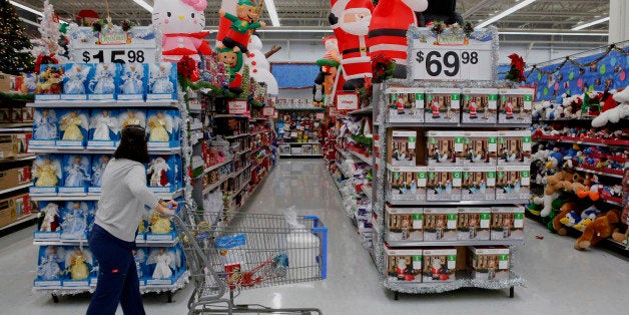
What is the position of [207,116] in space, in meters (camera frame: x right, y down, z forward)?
(-1.55, -0.59, 6.17)

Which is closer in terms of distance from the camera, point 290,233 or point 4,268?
point 290,233

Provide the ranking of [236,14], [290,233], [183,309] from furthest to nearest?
[236,14] > [183,309] > [290,233]

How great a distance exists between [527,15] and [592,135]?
553 inches

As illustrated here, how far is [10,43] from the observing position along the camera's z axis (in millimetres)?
7012

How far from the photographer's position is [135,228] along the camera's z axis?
9.21 feet

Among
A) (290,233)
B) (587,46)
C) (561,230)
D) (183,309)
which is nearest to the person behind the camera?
(290,233)

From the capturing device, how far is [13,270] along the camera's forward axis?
471 centimetres

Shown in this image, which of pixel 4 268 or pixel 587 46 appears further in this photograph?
pixel 587 46

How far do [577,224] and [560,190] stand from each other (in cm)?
73

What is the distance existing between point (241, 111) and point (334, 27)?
2.16m

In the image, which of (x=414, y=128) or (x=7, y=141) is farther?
(x=7, y=141)

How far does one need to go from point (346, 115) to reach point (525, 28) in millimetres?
14676

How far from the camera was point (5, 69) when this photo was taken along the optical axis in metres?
7.02

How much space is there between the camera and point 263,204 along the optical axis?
8.56 meters

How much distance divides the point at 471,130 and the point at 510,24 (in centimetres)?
1869

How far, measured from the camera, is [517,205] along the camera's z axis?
3961mm

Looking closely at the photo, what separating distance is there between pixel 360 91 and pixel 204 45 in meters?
2.86

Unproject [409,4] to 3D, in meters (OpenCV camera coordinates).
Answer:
(1.15, -1.86, 5.17)

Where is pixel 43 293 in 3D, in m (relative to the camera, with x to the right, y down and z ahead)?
(-2.50, 1.25, 3.92)

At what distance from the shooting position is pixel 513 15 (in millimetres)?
17547

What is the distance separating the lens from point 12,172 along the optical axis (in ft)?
21.0

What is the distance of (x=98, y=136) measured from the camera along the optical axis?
3.69m
